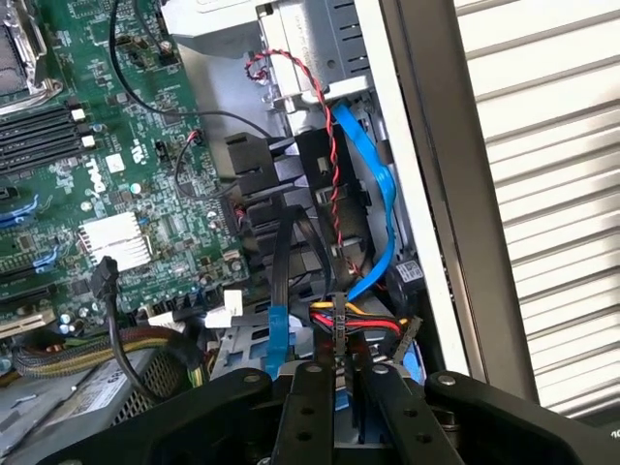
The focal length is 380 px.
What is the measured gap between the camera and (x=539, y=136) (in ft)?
1.18

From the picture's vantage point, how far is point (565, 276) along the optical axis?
1.262ft

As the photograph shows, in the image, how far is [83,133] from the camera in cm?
28.2

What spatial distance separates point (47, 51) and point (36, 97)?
0.118ft

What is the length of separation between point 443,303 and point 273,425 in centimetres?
11.4

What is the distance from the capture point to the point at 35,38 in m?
0.29

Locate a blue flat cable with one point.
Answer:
(387, 184)

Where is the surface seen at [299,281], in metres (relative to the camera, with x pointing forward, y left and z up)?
(0.262, 0.007, -0.031)

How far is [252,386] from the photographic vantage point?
9.9 cm

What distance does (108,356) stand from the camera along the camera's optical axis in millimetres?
244

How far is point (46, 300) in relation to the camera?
31.0 cm

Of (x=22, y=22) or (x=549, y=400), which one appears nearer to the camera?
(x=22, y=22)

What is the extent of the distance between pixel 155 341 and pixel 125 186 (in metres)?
0.13

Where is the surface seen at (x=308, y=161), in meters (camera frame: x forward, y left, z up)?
(0.237, 0.001, 0.047)

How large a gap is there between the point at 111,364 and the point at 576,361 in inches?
17.64

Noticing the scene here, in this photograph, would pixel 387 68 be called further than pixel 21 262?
No

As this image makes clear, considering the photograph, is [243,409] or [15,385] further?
[15,385]

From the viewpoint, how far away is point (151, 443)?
0.07 metres
